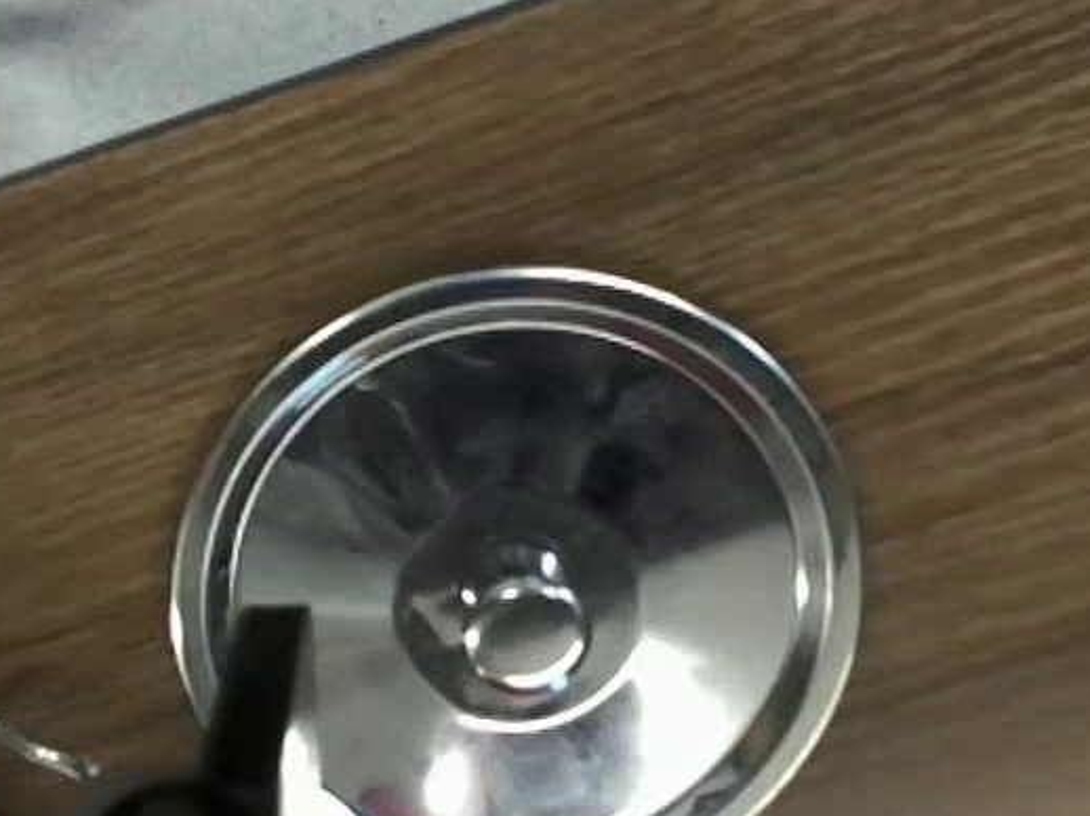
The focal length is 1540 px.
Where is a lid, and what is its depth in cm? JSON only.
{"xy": [522, 478], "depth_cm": 21.6}
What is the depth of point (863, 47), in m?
0.201
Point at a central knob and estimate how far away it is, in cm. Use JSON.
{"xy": [522, 615], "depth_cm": 22.2}
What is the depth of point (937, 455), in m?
0.219
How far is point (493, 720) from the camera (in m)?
0.227
